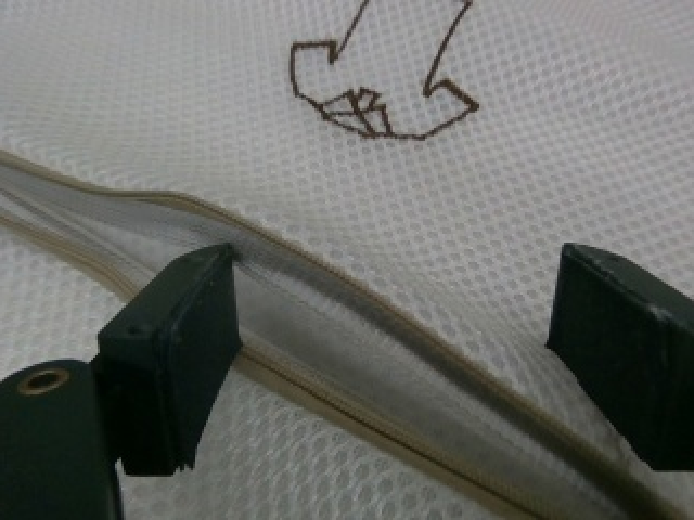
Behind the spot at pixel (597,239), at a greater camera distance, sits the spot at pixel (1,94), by 41 mm.
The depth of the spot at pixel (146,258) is 106 mm.
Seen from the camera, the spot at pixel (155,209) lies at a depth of 102 mm.
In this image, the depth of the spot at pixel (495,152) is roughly 125 mm.
